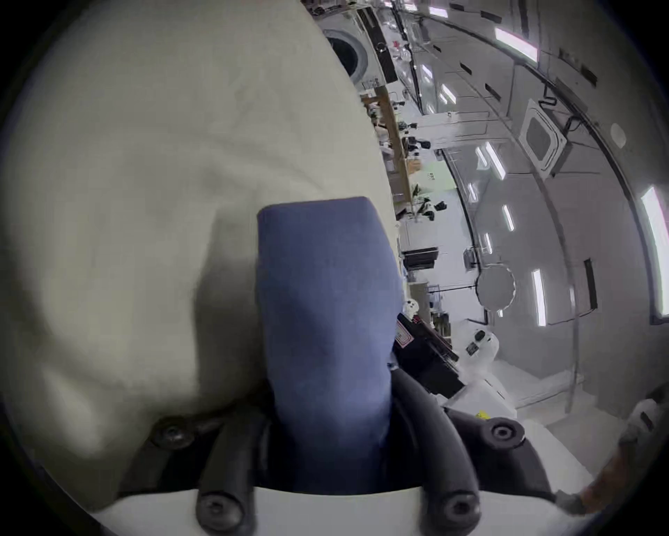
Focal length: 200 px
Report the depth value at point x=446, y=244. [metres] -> About 6.63 m.
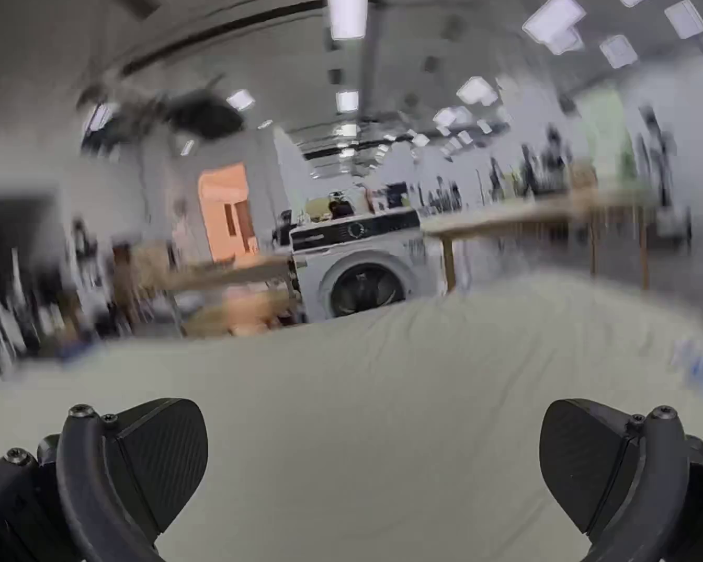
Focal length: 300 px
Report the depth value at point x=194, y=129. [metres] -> About 4.68 m.
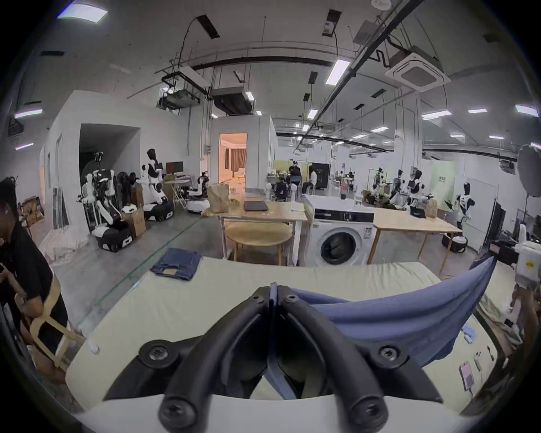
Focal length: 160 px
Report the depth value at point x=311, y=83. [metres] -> About 5.33 m.
